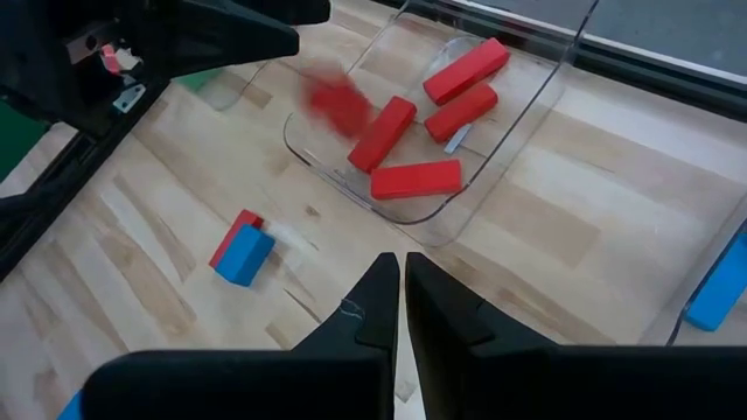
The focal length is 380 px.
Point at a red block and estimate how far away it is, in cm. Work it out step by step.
Position in the image: (486, 58)
Opposite edges: (430, 96), (504, 47)
Apparent span = sqrt((504 - 430)**2 + (96 - 47)**2) = 89 px
True span ~ 9.1 cm
Distance from the camera = focal length * true span / apparent span = 380 * 9.1 / 89 = 38.9 cm
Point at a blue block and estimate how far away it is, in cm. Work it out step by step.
Position in the image: (250, 246)
Opposite edges: (229, 281), (260, 231)
Apparent span = sqrt((260 - 229)**2 + (281 - 231)**2) = 59 px
True span ~ 6.1 cm
Distance from the camera = focal length * true span / apparent span = 380 * 6.1 / 59 = 39.3 cm
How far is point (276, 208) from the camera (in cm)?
44.4
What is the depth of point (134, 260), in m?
0.489
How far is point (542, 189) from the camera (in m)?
0.351
